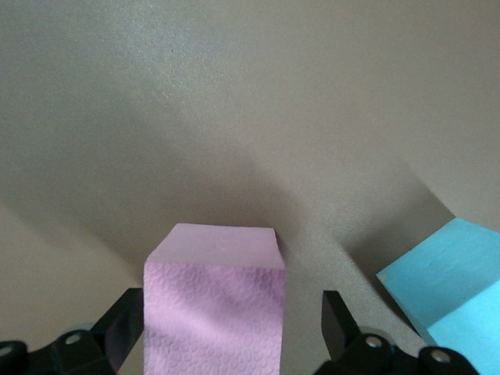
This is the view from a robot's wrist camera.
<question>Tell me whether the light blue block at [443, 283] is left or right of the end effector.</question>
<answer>Horizontally, the light blue block at [443, 283] is offset from the gripper to the right.</answer>
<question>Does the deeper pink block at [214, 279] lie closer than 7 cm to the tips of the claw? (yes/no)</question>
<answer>yes</answer>
